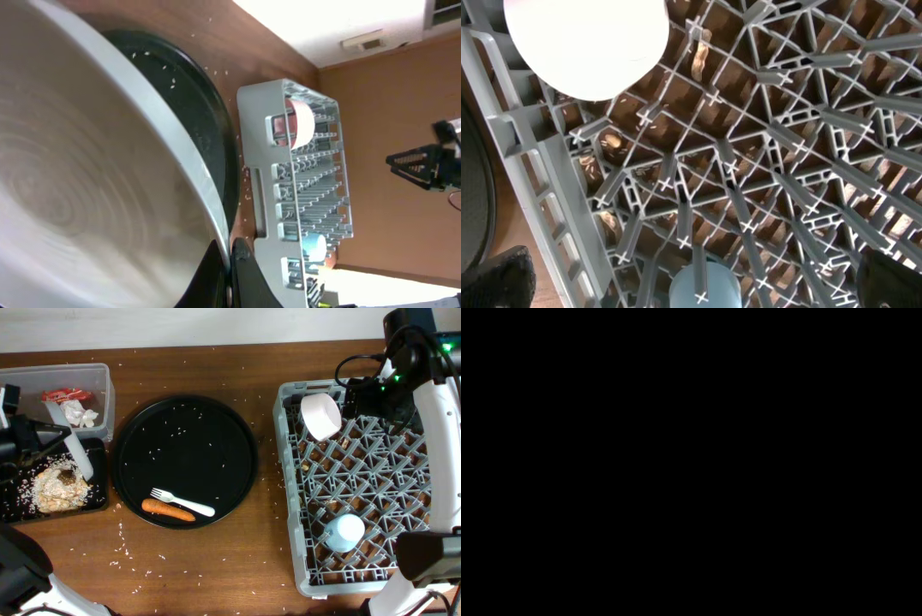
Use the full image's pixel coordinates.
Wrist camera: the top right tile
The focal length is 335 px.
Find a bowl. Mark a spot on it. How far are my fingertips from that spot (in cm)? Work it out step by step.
Where the fingertips would meet: at (690, 266), depth ~ 9.5 cm
Bowl: at (586, 20), depth ~ 21.3 cm
Forward = object depth - fingertip depth = 21.3 - 9.5 = 11.8 cm
Right of the fingertips ~ -6.6 cm
Down from the fingertips ~ -11.3 cm
Total distance = sqrt(forward**2 + right**2 + down**2) = sqrt(11.8**2 + (-6.6)**2 + (-11.3)**2) = 17.6 cm
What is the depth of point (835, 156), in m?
0.34
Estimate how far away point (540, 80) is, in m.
0.32
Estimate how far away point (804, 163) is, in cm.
34.2
